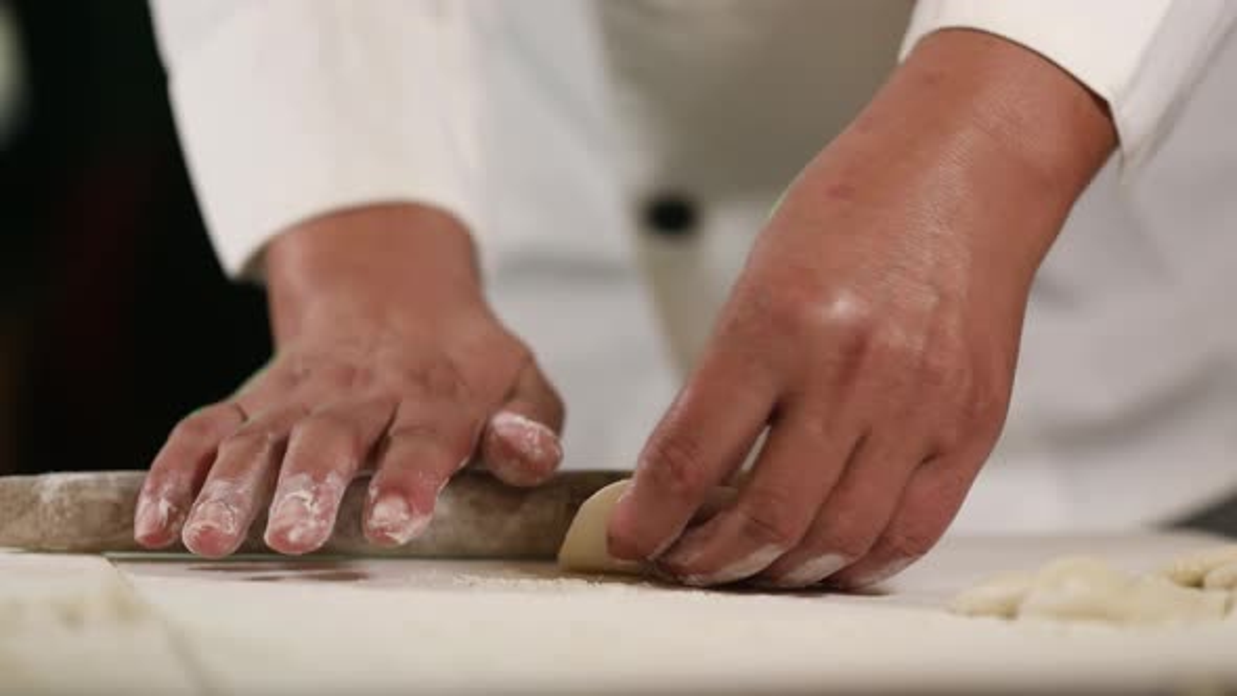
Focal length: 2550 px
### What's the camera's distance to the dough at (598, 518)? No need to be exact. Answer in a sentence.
That's 74 cm.

